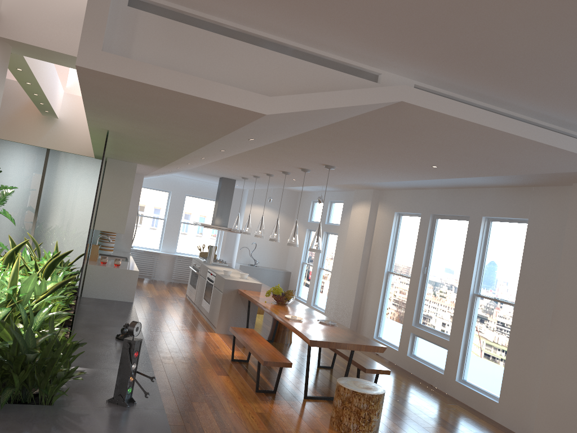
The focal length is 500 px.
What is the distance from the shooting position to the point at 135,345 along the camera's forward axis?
11.1 feet

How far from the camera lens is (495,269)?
6221 millimetres

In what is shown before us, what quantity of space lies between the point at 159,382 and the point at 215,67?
3.61 meters

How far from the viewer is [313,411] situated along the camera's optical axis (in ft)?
16.2

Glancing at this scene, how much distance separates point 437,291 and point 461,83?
4810 mm

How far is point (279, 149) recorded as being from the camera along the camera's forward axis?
5.13 metres

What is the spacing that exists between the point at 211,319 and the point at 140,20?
620 cm

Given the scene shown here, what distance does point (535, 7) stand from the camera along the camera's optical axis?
1862 millimetres

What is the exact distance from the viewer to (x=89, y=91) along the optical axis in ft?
8.61

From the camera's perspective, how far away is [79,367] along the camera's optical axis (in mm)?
3949

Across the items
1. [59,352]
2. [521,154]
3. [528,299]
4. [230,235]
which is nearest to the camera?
[59,352]

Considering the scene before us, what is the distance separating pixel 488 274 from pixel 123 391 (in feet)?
15.4

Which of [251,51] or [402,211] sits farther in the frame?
[402,211]

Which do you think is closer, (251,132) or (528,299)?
(251,132)

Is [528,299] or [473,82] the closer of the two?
[473,82]

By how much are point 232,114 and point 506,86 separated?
149cm

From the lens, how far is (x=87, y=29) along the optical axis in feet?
7.07

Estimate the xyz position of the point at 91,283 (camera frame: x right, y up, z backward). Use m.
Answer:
(-2.65, -0.90, -6.72)

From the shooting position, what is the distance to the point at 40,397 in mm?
3235

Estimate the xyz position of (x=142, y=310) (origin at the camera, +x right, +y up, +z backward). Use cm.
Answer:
(-241, -156, -828)

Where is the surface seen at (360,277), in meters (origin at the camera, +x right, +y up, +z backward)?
(1.27, -1.07, -8.87)

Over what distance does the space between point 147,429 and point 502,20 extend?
2918mm

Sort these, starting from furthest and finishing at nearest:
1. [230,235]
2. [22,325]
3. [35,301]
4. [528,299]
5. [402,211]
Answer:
[230,235] → [402,211] → [528,299] → [35,301] → [22,325]
